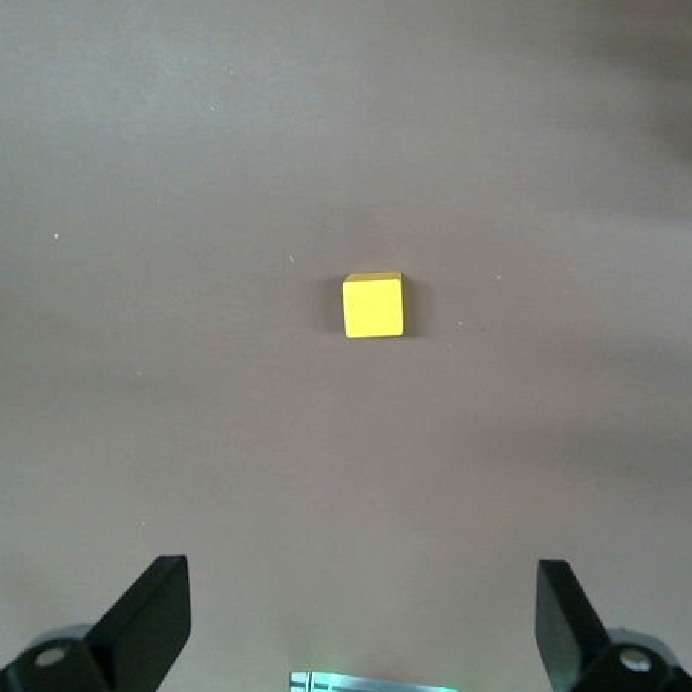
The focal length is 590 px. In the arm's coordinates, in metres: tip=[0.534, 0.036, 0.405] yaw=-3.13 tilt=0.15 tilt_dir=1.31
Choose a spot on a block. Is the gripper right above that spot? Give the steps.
Block: pixel (371, 294)
Spot straight below the gripper: (409, 311)
Error right in the picture ≈ -0.032 m
Error up in the picture ≈ 0.023 m
Picture right, in the arm's axes = (cos(yaw), sin(yaw)) = (cos(-3.13), sin(-3.13)) = (-1.000, -0.012)
Picture up, in the arm's axes = (-sin(yaw), cos(yaw)) = (0.012, -1.000)
Move = error right × picture right + error up × picture up = -0.032 × (-1.000, -0.012) + 0.023 × (0.012, -1.000) = (0.032, -0.023) m
New position = tip + move = (0.534, 0.036) + (0.032, -0.023) = (0.566, 0.013) m
Distance to move = √(0.032² + (-0.023)²) = 0.039 m
Lined up (within 0.02 m)? 0.039 ≥ 0.02, so no
